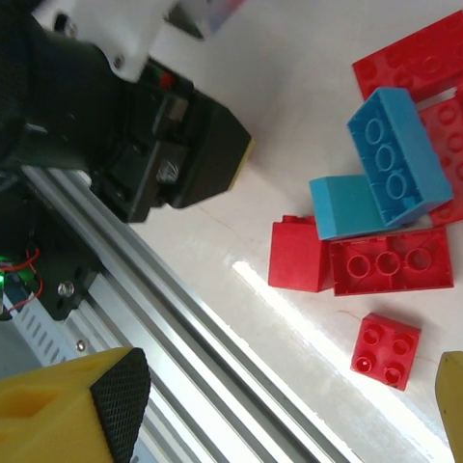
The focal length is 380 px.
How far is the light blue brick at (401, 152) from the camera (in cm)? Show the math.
Real size: about 3.5 cm
Opposite edges: (365, 169), (429, 140)
Apparent size = sqrt((429 - 365)^2 + (169 - 140)^2) = 70 px
Distance from the camera = focal length * real size / apparent size = 380 * 3.5 / 70 = 19.0 cm
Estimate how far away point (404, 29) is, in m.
0.228
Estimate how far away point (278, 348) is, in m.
0.254
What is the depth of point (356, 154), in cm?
23.7
